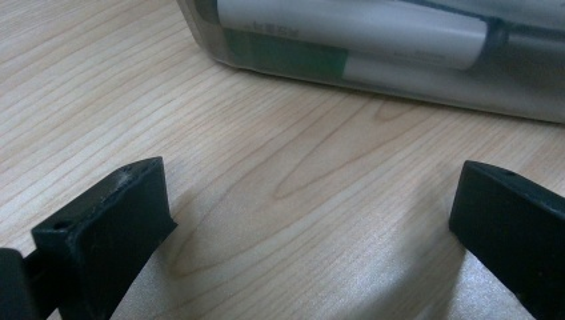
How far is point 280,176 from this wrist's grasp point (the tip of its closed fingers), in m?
0.013

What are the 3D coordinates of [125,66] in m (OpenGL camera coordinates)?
(-0.068, 0.041, -0.126)

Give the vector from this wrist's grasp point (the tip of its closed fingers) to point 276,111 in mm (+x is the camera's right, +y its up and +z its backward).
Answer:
(-12, 27, -4)

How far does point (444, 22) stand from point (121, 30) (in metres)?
0.134

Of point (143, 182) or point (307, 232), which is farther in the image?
point (307, 232)

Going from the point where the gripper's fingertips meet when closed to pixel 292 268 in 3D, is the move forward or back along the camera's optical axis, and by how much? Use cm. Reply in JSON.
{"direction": "back", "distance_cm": 2.0}

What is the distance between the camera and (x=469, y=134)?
0.377ft

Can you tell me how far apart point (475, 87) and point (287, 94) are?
0.069 m

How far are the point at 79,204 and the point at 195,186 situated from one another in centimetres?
4.5

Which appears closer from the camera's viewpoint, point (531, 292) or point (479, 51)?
point (531, 292)

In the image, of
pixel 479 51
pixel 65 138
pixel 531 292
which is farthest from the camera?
pixel 65 138

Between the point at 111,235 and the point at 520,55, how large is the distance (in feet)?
0.401

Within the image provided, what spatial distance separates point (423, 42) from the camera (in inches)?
3.50

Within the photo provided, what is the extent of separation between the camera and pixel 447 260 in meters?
0.095

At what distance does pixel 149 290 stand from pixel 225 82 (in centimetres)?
8.3

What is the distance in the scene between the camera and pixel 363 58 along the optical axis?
9.8 cm

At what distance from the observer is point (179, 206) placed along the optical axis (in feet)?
0.331

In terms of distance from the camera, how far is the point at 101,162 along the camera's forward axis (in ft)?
0.351

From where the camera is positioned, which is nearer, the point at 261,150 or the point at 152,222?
the point at 152,222

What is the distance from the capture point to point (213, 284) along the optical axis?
0.299 ft

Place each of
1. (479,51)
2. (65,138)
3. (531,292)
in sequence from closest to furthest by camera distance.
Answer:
(531,292)
(479,51)
(65,138)

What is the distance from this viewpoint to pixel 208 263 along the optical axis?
0.307 feet

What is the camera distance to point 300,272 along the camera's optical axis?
93mm

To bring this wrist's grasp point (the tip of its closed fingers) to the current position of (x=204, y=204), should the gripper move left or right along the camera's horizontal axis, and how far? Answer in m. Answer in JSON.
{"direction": "left", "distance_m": 0.037}

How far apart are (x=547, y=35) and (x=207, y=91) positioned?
115 millimetres

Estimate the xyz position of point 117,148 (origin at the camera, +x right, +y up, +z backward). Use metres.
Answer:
(-0.063, 0.004, -0.109)

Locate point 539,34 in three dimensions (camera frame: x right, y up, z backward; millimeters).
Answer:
(74, 37, -84)
